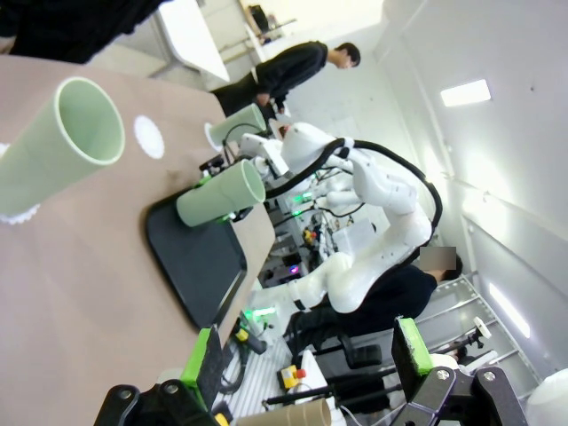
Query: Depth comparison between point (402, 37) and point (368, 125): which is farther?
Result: point (368, 125)
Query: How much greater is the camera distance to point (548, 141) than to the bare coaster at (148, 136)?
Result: 1.32m
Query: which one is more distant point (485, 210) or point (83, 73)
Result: point (485, 210)
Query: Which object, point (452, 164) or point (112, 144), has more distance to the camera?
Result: point (452, 164)
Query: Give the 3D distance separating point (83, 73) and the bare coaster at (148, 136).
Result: 0.20m
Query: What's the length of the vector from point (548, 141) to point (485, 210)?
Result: 1.64m
